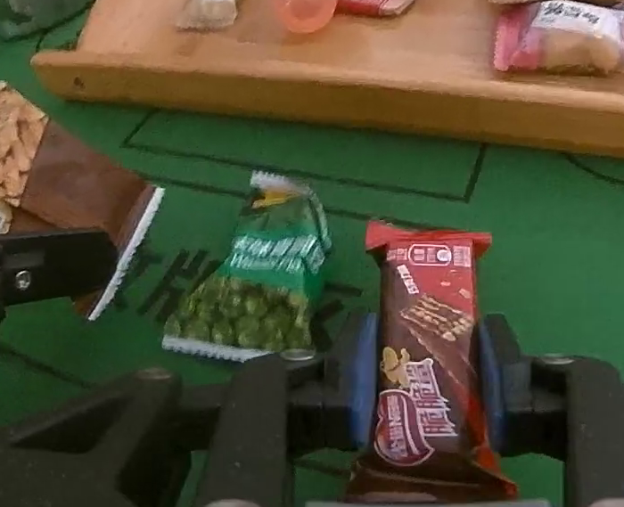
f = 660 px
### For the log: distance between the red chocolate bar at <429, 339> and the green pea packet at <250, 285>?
2.9 in.

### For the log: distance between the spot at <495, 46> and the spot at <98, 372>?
8.7 in.

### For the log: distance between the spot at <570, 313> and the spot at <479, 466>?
3.6 in.

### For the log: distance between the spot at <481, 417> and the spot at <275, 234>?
4.0 in.

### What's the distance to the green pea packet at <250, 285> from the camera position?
7.9 in.

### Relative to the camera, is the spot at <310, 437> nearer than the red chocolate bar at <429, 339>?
Yep.

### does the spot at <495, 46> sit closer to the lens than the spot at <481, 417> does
Nope.

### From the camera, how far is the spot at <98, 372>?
8.3 in.

